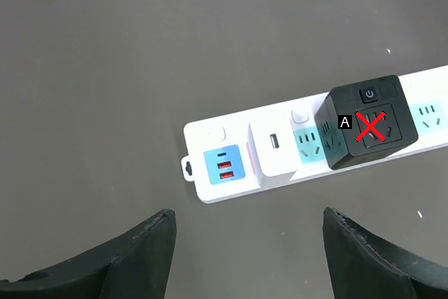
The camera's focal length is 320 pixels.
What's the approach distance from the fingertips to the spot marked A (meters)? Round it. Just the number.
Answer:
0.11
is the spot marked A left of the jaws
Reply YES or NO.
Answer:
NO.
